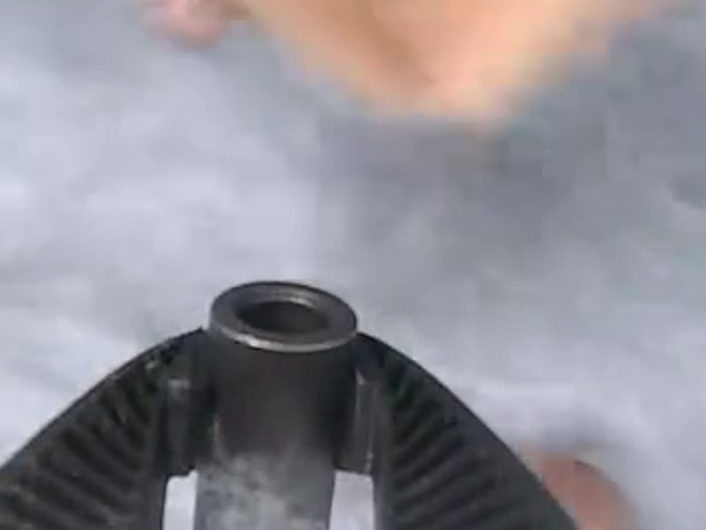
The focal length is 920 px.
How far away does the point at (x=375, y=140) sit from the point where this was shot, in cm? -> 15.5cm
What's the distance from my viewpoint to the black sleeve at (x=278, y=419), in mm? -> 114mm
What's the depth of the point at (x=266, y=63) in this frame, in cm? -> 14.9cm
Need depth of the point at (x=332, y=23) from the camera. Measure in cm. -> 14.7cm
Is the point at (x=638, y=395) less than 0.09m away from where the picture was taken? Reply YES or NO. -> NO
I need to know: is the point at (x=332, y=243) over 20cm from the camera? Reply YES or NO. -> NO
